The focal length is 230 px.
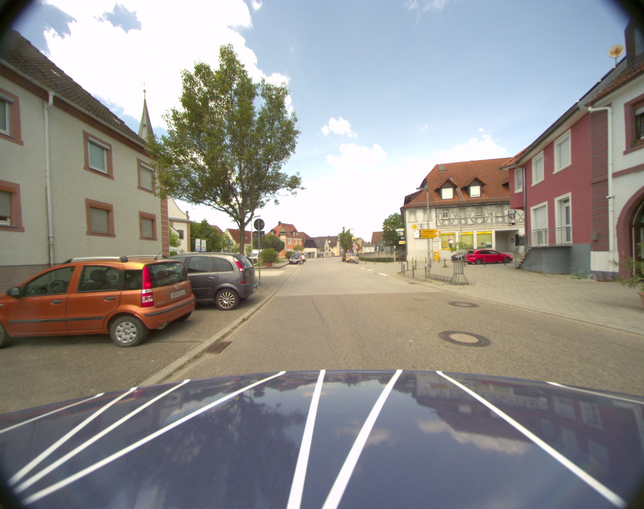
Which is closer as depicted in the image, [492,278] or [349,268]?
[492,278]

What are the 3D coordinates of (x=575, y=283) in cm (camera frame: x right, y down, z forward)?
(1063, 111, 954)

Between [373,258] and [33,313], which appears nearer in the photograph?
[33,313]

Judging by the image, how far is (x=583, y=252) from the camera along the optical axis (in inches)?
419

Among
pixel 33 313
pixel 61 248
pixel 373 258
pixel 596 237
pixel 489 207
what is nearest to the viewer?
pixel 33 313

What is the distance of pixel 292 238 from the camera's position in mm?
79976

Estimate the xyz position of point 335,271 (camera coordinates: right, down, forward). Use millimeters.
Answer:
(1033, 1258, 19345)

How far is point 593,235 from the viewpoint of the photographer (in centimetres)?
996

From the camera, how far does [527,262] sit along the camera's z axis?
1388 cm

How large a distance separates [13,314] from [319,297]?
6.99m

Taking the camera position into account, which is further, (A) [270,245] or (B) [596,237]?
(A) [270,245]

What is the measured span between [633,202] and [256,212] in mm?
15210

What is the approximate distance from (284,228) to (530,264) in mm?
69387

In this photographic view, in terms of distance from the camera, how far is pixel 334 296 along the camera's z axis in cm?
862

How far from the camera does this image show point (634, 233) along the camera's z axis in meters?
8.95

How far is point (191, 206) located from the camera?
841 centimetres

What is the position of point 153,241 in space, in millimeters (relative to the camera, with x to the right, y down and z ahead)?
(-9283, -817, 12357)

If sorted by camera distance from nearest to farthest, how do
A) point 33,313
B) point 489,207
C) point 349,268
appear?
1. point 33,313
2. point 349,268
3. point 489,207

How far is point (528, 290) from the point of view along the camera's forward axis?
8.59 m

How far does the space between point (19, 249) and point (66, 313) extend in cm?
604

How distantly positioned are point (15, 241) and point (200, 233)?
62.3 meters

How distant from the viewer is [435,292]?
911 cm

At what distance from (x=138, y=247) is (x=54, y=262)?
3711 millimetres
